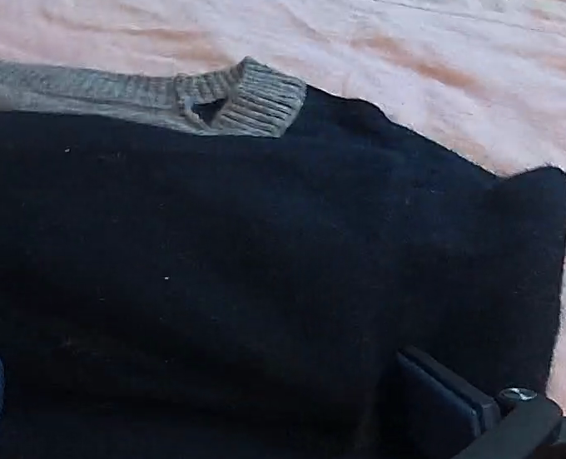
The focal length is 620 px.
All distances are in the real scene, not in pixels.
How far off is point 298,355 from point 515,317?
0.197 ft

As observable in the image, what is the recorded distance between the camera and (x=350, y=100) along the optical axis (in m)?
0.25

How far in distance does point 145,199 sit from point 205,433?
0.242ft

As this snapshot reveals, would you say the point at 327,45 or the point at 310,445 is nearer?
the point at 310,445

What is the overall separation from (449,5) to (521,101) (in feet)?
0.45

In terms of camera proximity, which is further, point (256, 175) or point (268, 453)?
point (256, 175)

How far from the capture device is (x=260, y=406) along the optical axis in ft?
0.43

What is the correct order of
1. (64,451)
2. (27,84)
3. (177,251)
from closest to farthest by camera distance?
(64,451) < (177,251) < (27,84)

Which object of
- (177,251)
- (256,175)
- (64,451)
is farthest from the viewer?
(256,175)

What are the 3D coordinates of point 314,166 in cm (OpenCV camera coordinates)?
(1.0, -1.9, 19.0)

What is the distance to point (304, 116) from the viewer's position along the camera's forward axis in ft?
0.79

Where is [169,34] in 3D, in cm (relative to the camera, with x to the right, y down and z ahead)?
(-5.7, -10.1, 30.6)

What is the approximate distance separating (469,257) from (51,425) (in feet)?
0.38

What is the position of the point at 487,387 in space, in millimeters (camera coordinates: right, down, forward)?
(50, 38, 141)

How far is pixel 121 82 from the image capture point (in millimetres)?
261

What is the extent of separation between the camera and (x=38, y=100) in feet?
0.78

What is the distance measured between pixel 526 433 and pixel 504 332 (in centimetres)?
7.0

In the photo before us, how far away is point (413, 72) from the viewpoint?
0.949 ft

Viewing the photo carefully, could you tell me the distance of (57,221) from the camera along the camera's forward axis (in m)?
0.17

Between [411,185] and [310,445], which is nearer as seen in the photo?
[310,445]

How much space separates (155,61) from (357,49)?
0.336ft

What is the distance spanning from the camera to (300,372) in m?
0.13

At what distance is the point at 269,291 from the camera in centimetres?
15.0
